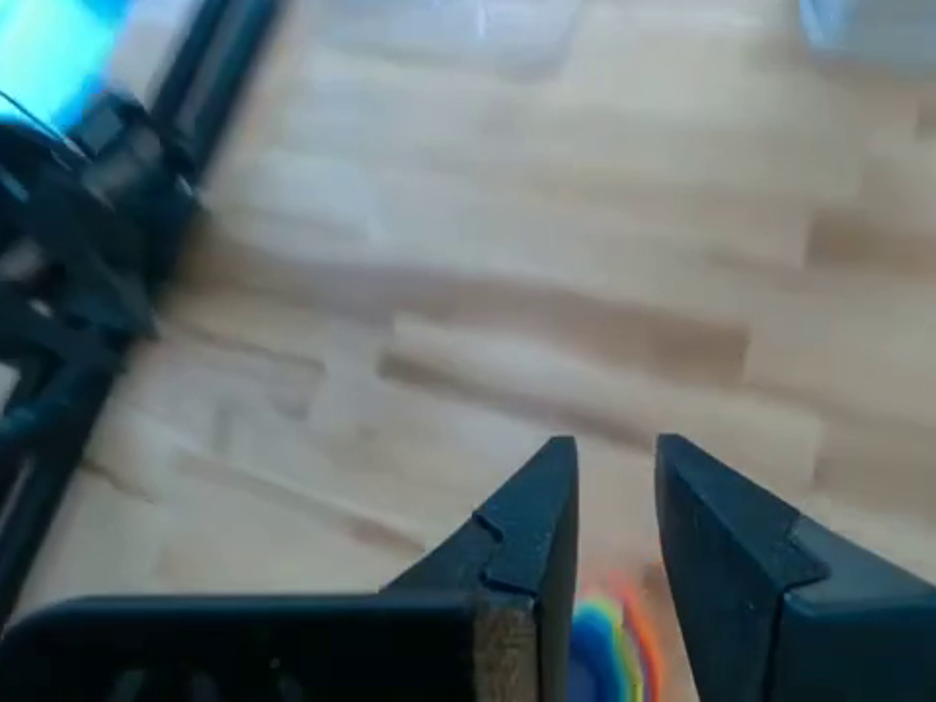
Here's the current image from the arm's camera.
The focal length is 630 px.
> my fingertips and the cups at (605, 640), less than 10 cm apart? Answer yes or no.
No
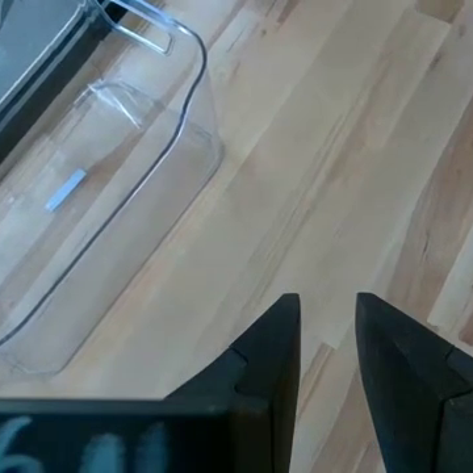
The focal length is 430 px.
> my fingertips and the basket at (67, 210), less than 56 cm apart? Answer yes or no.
Yes
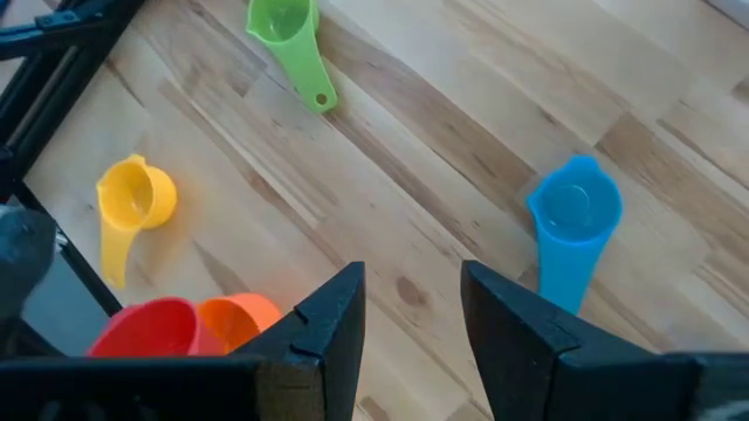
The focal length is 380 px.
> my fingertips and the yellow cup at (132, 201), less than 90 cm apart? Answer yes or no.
Yes
